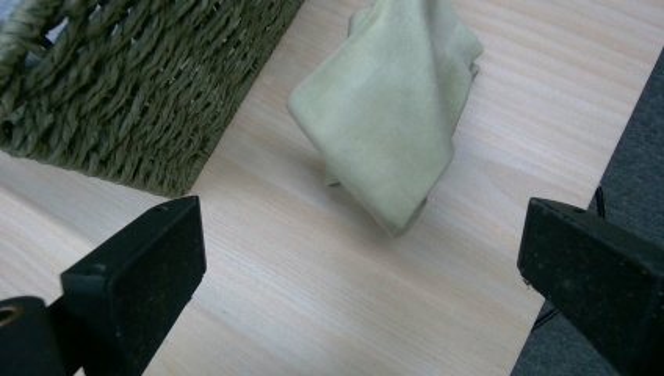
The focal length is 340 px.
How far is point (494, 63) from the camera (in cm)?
19.4
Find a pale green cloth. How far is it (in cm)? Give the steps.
Pixel: (376, 105)
Edges: (336, 52), (451, 144)
Size in the image = √((451 − 336)² + (144 − 52)²) = 147 px
Real size ≈ 6.4 cm
Depth = focal length × real size ÷ size in the image = 340 × 6.4 ÷ 147 = 14.8 cm
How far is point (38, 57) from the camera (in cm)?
9.8
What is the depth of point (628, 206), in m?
0.777
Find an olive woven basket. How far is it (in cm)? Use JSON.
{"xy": [130, 72], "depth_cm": 12.7}
